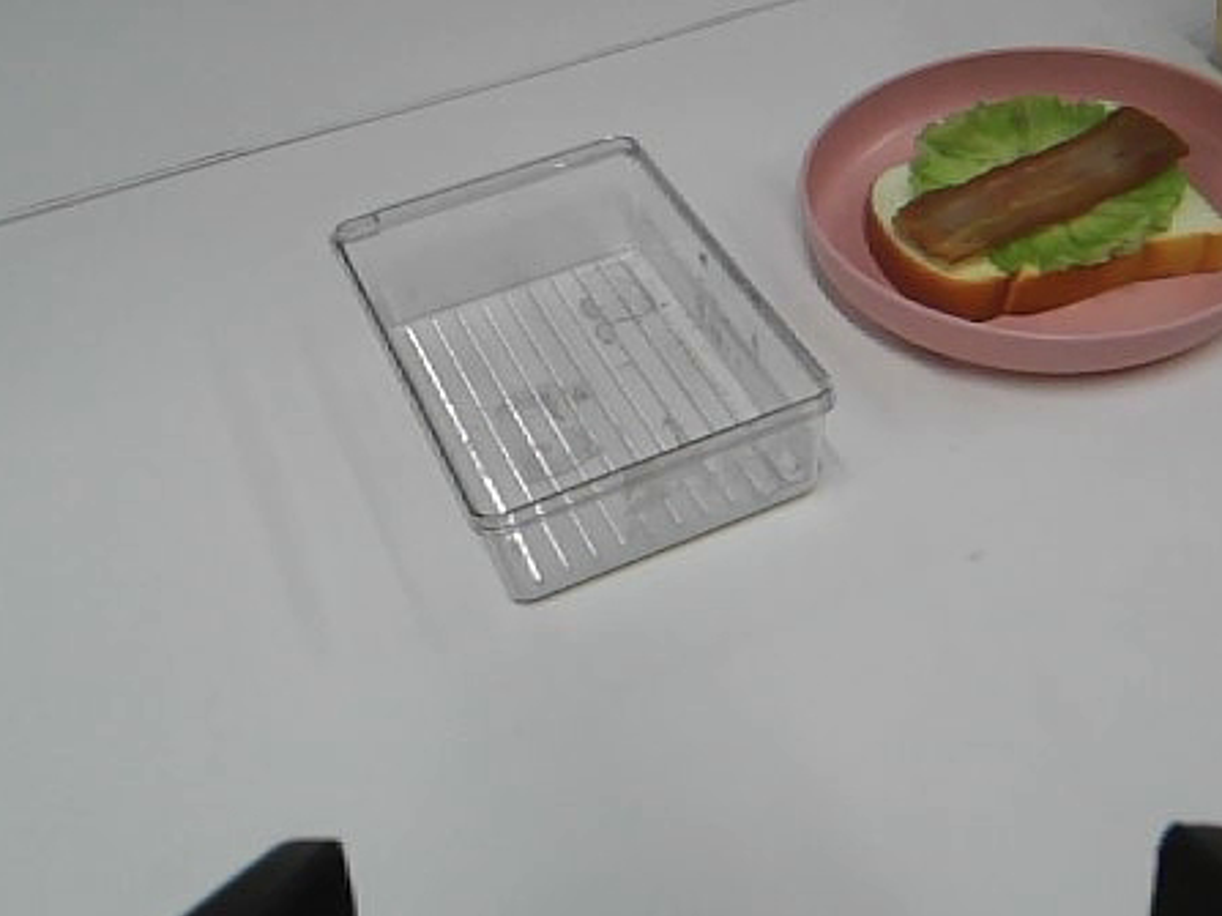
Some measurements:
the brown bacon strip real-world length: 4.7 inches
